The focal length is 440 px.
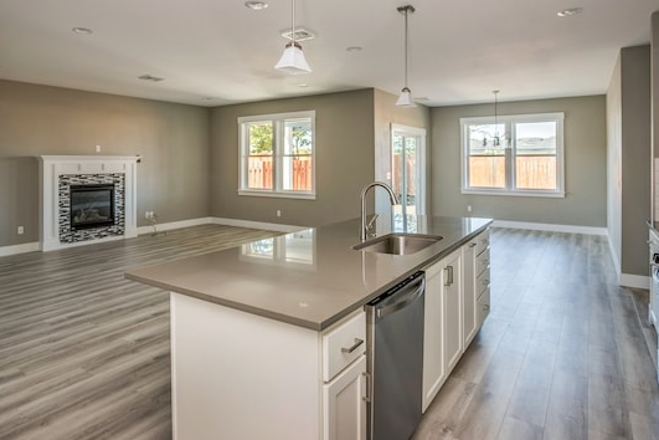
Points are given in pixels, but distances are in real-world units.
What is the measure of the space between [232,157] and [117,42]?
503cm

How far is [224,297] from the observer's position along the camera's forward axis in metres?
1.54

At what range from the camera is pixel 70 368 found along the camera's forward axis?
112 inches

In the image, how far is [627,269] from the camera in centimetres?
502

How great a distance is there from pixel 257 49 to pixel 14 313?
11.7ft

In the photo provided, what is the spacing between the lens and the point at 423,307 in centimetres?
213

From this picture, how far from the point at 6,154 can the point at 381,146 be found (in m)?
5.99

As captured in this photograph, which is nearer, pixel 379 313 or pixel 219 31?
pixel 379 313

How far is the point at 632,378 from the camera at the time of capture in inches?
113

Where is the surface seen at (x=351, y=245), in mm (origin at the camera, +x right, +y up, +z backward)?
(125, -146, -2555)

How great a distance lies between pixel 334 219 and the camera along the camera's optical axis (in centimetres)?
828

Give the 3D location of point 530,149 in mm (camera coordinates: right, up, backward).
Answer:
(4075, 1427, -9271)

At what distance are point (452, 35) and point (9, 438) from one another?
187 inches

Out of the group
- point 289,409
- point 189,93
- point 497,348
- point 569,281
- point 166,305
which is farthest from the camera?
point 189,93

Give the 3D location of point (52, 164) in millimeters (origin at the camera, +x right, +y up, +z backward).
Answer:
(-4412, 880, -6831)

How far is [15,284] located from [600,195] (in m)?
9.53

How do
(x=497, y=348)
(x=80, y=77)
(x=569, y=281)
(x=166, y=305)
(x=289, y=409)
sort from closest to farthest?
(x=289, y=409)
(x=497, y=348)
(x=166, y=305)
(x=569, y=281)
(x=80, y=77)

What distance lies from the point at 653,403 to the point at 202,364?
98.7 inches

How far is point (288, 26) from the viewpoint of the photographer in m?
4.16

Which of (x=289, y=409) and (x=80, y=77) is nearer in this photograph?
(x=289, y=409)

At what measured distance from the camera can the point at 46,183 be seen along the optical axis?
6771 millimetres

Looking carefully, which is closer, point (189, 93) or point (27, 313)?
point (27, 313)

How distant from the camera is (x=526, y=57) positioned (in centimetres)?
555
